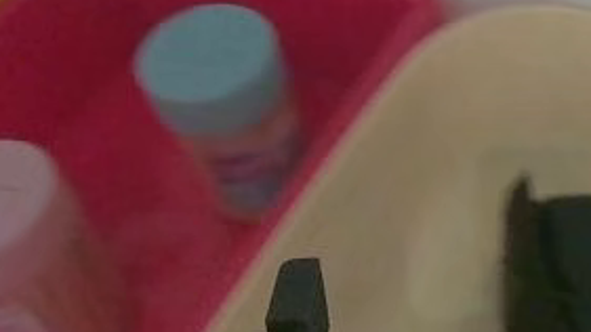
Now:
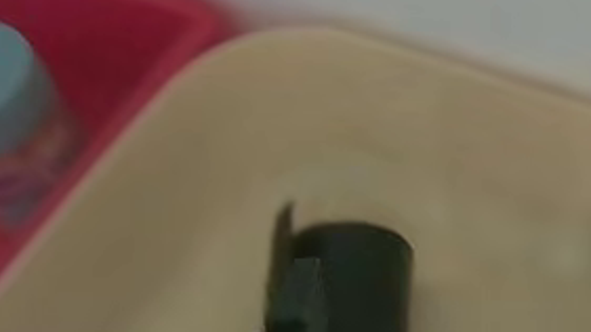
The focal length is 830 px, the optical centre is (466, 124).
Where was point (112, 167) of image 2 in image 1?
[367, 133]
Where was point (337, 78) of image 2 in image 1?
[565, 52]
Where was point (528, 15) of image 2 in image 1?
out of view
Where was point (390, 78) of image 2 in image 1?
out of view
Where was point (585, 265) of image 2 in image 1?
out of view
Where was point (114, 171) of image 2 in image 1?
[368, 138]
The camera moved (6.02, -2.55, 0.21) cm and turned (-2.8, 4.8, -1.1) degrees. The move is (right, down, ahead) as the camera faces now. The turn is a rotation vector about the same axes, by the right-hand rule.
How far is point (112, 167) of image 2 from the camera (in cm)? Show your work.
Match in image 1: (367, 133)
Lens distortion: small
With the camera's turn undone = (367, 133) rotated by (2.8, -4.8, 1.1) degrees = (296, 90)
Parallax in x = 296 - 112 = 184 px
Pixels from centre = 296 - 466 = -170 px
Depth = (focal length * move right - pixels from centre * move ahead) / parallax = (830 * 6.02 - (-170) * 0.21) / 184 = (4996.6 - (-35.7)) / 184 = 5032.3 / 184 = 27.3 cm
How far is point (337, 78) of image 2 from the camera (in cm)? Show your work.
Match in image 1: (565, 52)
Lens distortion: small
With the camera's turn undone = (565, 52) rotated by (2.8, -4.8, 1.1) degrees = (497, 13)
Parallax in x = 497 - 337 = 160 px
Pixels from centre = 497 - 466 = 31 px
Depth = (focal length * move right - pixels from centre * move ahead) / parallax = (830 * 6.02 - 31 * 0.21) / 160 = (4996.6 - 6.51) / 160 = 4990.09 / 160 = 31.2 cm
